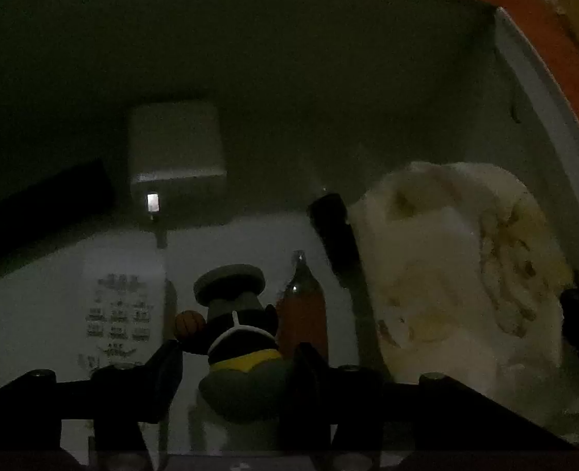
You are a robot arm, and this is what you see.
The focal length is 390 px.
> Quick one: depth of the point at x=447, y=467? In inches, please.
2.2 in.
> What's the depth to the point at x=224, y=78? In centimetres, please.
23.3 cm.
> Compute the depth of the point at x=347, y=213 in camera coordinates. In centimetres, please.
22.1 cm.
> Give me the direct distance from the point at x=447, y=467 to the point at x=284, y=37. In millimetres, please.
229 mm.
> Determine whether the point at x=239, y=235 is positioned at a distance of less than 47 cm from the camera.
Yep.
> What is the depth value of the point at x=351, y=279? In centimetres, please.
23.6 cm.
